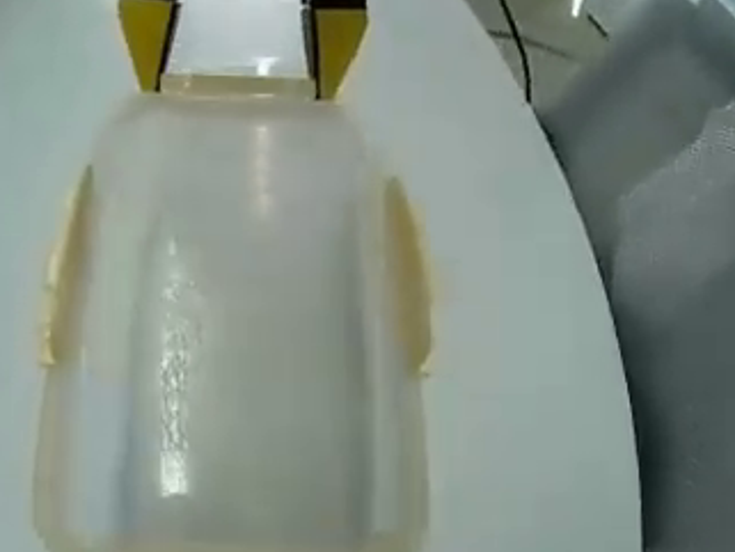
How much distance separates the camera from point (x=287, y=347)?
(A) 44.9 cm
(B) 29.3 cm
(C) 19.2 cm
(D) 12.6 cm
C
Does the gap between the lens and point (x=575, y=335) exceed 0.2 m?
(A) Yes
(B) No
A
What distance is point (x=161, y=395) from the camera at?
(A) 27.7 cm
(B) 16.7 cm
B
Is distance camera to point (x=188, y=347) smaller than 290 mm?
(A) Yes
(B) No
A
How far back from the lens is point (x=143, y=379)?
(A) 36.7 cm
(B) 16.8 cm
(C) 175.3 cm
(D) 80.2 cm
B
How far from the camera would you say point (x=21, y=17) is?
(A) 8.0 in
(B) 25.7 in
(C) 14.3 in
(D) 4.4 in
C
